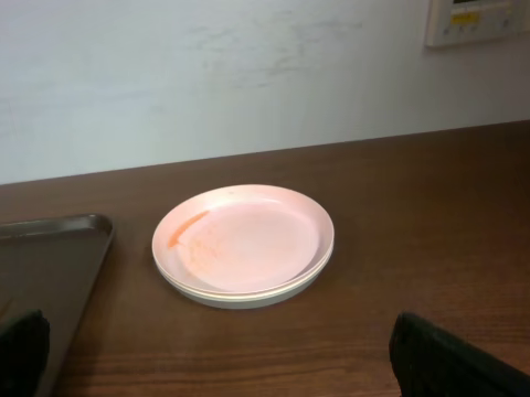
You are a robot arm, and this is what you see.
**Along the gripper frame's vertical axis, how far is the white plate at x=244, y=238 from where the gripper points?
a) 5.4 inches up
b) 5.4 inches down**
b

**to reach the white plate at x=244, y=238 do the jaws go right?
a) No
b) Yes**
b

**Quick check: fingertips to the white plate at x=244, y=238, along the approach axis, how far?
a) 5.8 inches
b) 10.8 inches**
b

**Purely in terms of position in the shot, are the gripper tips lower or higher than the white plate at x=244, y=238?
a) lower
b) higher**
a

